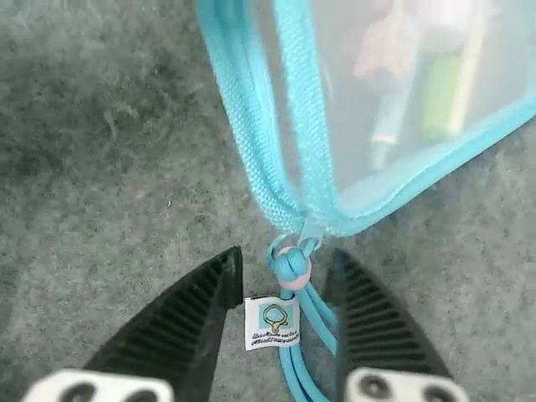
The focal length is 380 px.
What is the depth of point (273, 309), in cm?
19.8
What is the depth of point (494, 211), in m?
0.226
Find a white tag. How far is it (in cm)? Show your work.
Location: (272, 317)
Opposite edges: (245, 323), (299, 323)
Size in the image = 299 - 245 = 54 px
True size ≈ 2.8 cm
Depth = focal length × true size / size in the image = 380 × 2.8 / 54 = 19.7 cm
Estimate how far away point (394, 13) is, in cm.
21.4
